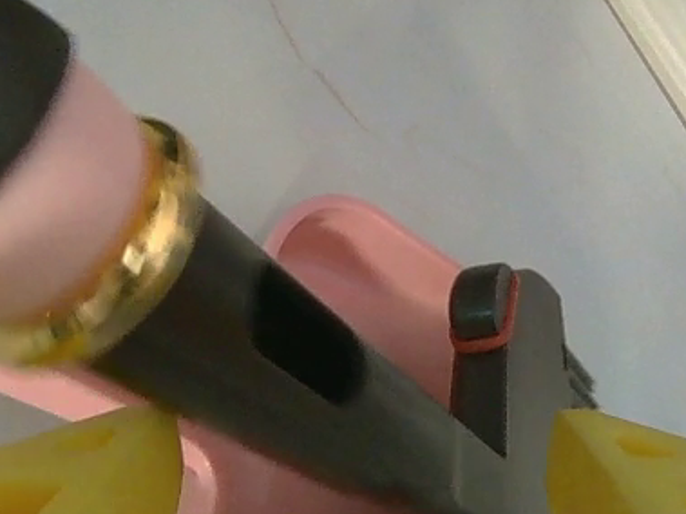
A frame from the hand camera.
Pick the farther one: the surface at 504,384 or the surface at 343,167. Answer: the surface at 343,167
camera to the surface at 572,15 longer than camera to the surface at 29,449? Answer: yes
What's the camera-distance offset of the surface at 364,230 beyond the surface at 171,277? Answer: 14.1 cm
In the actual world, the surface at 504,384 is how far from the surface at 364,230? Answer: 6.5 cm
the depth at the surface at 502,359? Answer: 17.0 cm
